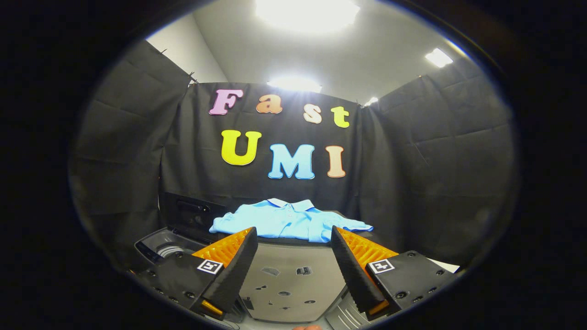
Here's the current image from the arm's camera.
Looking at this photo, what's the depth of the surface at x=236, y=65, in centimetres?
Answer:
Somewhere near 185.5 cm.
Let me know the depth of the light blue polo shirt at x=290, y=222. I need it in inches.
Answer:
About 14.6 in from the camera.
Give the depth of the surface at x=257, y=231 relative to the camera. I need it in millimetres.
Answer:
About 309 mm from the camera.
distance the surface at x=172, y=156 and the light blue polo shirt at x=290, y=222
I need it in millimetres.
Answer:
My estimate is 1083 mm.
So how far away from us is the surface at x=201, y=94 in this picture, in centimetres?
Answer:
That's 99.5 cm.
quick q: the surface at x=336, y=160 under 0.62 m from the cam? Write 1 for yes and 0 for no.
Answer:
0
